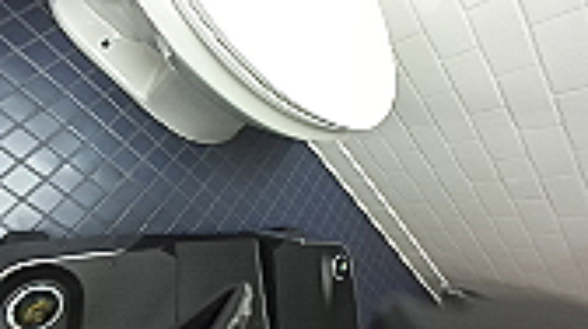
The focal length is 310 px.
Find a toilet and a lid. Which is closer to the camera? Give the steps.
Toilet: pixel (278, 64), depth ≈ 44.3 cm
Lid: pixel (309, 43), depth ≈ 49.5 cm
Compare the depths: 44.3 < 49.5
Answer: toilet
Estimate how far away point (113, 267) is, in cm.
45.3
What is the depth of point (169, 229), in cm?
76.7
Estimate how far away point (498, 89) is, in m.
0.678
